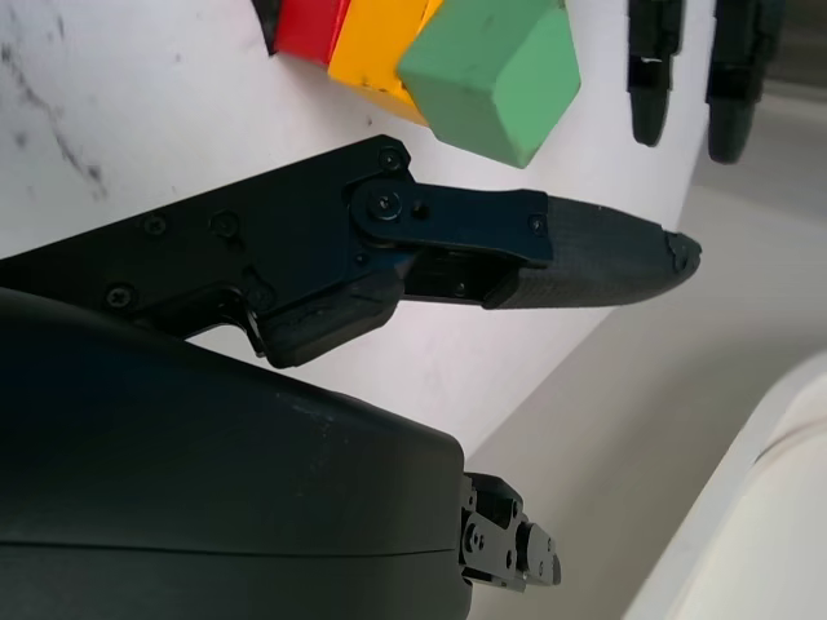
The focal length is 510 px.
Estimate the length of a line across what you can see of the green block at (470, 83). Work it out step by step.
Real size ≈ 7.2 cm
Opposite edges: (405, 83), (579, 83)
Apparent size = 579 − 405 = 174 px
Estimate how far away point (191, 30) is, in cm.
22.9
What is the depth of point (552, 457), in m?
0.784
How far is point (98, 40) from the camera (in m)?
0.206
